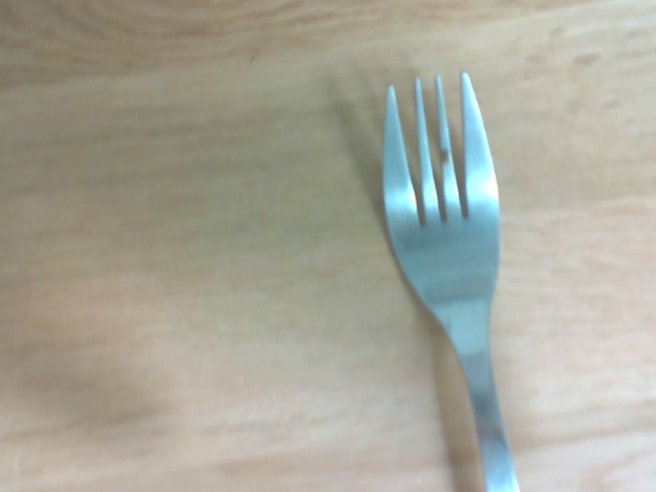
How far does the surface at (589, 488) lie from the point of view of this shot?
The camera is 18.3 centimetres from the surface at (589, 488).

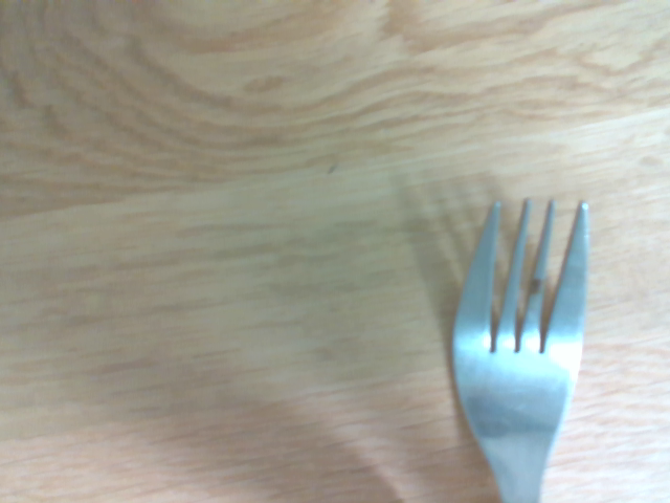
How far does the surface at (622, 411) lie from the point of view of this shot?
The camera is 14.5 centimetres from the surface at (622, 411).

